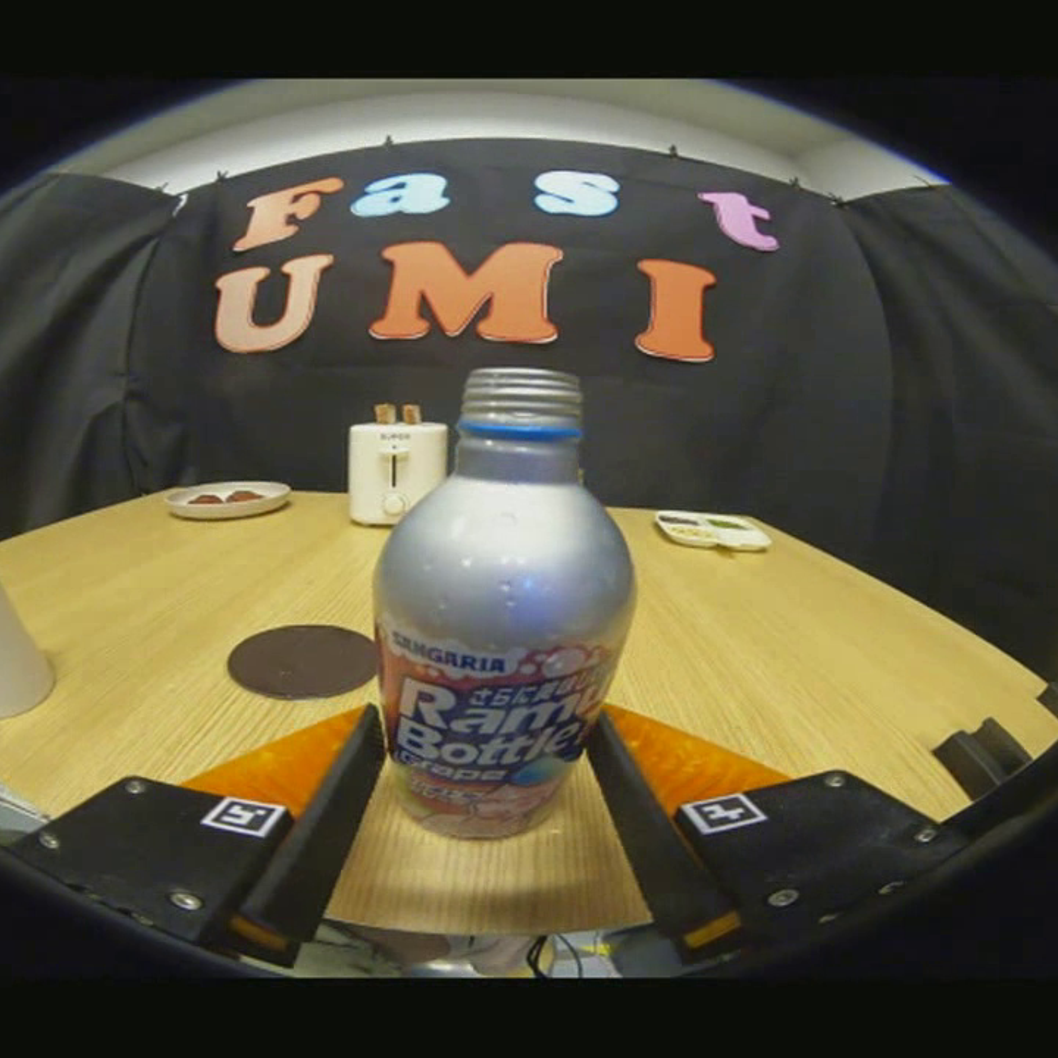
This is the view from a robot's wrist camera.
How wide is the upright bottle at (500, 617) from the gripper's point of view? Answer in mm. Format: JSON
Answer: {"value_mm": 62}
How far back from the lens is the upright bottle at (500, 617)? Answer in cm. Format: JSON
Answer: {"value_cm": 9.9}
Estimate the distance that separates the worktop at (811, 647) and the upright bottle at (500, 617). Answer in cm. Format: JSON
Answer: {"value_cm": 33.2}
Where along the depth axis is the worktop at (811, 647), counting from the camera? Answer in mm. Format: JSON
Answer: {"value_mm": 290}
